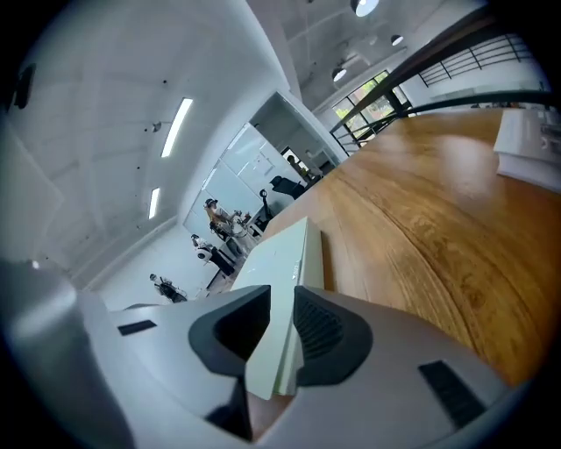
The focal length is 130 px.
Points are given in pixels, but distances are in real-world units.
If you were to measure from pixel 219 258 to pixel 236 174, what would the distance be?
2.240 metres

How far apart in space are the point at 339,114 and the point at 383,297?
20.991 feet

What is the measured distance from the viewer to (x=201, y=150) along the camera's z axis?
2.879 meters

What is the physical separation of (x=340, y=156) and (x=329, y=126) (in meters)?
3.054

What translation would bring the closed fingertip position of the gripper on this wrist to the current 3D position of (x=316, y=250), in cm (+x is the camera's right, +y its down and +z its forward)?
(7.8, 0.7, 14.7)

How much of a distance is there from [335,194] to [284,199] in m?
2.715

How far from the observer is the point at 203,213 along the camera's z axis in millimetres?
3829

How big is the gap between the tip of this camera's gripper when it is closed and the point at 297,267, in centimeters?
10.3

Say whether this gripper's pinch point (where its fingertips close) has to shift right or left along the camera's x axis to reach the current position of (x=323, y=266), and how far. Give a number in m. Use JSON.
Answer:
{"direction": "right", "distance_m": 0.089}

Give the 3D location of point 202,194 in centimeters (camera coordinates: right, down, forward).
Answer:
(-227.2, -76.4, 350.6)

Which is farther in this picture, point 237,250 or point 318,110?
point 318,110

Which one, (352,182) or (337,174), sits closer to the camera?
(352,182)

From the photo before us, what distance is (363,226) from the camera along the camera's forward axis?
23.1 centimetres

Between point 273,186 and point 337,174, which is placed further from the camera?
point 273,186

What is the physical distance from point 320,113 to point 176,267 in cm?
755.7

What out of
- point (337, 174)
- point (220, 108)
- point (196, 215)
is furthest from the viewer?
point (196, 215)

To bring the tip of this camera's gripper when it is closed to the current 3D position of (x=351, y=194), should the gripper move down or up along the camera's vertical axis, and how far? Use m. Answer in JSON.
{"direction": "up", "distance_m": 0.128}

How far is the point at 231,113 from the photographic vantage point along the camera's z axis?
92.38 inches

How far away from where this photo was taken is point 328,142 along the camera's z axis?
2320 millimetres

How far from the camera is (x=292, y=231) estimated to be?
316 millimetres

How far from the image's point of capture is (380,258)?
0.518ft

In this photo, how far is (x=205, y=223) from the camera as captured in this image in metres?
4.003

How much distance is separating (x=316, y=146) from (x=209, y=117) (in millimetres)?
3992

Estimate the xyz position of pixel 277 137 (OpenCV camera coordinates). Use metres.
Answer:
(-0.116, -3.396, 4.860)

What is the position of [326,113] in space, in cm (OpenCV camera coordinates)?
(177.8, -410.4, 408.9)

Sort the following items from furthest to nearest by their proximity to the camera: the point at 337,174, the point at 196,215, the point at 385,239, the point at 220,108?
the point at 196,215
the point at 220,108
the point at 337,174
the point at 385,239

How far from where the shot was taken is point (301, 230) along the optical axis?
0.925 ft
